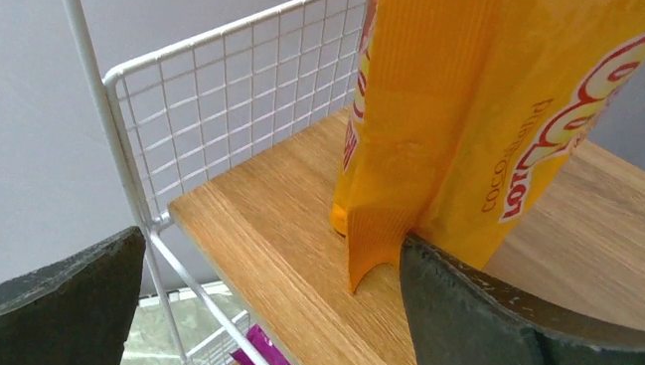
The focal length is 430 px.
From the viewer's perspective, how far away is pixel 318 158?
205 millimetres

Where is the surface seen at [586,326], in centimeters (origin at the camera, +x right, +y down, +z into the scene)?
(4.1, 2.3, 7.0)

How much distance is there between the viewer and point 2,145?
27.1 centimetres

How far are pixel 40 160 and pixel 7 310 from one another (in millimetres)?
265

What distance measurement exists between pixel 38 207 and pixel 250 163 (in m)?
0.230

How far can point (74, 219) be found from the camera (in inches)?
13.58

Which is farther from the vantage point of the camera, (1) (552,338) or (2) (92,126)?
(2) (92,126)

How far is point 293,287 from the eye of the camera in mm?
161

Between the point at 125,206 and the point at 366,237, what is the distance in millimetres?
275

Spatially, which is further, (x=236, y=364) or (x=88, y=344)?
(x=236, y=364)

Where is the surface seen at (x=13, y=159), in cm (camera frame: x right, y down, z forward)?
(-21.6, -1.6, 28.2)

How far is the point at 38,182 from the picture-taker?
305mm

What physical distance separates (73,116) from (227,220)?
0.551ft

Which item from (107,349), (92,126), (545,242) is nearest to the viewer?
(107,349)

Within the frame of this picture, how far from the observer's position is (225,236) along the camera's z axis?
0.568 feet

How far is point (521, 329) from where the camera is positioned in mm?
72

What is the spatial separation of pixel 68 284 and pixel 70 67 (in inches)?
8.08

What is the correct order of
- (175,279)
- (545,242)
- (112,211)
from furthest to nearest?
(175,279)
(112,211)
(545,242)

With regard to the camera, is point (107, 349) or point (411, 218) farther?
point (411, 218)

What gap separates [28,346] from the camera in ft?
0.251

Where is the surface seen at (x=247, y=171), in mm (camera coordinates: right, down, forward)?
(-35, -5, 197)

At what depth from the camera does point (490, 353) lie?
0.082 meters

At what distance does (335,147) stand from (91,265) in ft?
0.430
